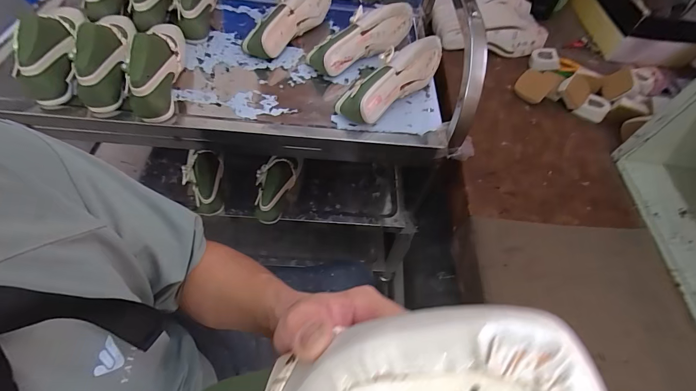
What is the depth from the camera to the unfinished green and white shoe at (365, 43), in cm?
66.3
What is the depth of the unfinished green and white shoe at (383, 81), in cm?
59.0
